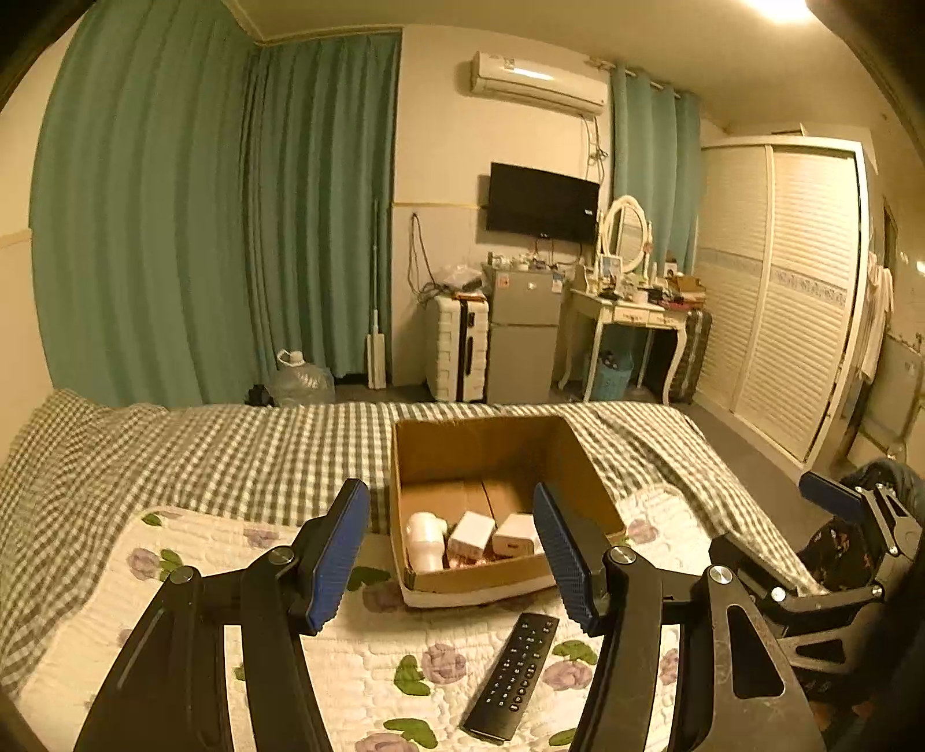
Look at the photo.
1. If claim one is that the white charger block at pixel (x=473, y=535) is narrower than the television at pixel (x=542, y=203) and claim two is that the white charger block at pixel (x=473, y=535) is wider than the television at pixel (x=542, y=203), which is mistaken, claim two or claim one?
A. claim one
B. claim two
B
2. If an ultrasonic sensor beside the lens pinged both, which echo would return last: the white round-topped bottle at pixel (x=425, y=535) or the television at pixel (x=542, y=203)?
A. the white round-topped bottle
B. the television
B
